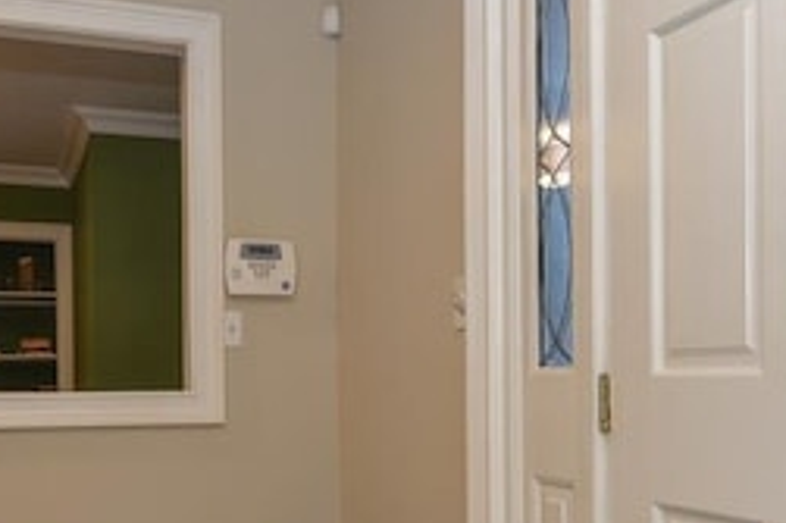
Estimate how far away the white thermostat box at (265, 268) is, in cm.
301.9
